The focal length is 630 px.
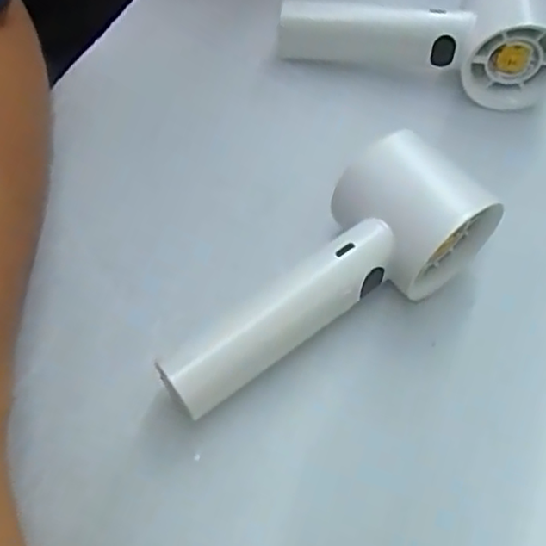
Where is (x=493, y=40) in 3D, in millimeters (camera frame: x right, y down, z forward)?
(120, -127, 337)

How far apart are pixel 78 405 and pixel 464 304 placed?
18.2cm

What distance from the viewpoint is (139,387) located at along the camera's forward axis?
26.2 cm

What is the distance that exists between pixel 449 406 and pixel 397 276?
0.257 feet

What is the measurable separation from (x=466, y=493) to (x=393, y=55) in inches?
9.65

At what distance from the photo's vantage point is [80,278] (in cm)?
28.6

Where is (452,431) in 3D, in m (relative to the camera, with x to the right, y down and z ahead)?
(0.089, 0.078, 0.306)

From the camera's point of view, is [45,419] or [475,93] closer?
[45,419]

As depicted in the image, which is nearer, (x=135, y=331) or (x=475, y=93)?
(x=135, y=331)

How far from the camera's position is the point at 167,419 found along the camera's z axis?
25.5 centimetres

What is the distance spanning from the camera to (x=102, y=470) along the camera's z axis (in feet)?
0.813

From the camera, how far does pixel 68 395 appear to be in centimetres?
26.1

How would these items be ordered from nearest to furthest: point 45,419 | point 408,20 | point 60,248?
point 45,419, point 60,248, point 408,20

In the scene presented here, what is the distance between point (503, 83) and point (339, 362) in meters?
0.206

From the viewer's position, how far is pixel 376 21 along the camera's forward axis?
353 mm

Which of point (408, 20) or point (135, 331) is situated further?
point (408, 20)

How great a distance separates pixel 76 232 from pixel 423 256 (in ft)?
0.521

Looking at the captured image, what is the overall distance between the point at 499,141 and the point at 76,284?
0.253 m

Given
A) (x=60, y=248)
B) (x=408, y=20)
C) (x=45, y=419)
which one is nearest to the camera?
(x=45, y=419)

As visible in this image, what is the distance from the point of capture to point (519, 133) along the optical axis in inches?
14.47

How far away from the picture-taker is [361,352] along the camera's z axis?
27.5cm

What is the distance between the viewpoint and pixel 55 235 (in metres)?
0.297

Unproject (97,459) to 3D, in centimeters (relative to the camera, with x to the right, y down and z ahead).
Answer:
(-6.7, 7.2, 25.0)
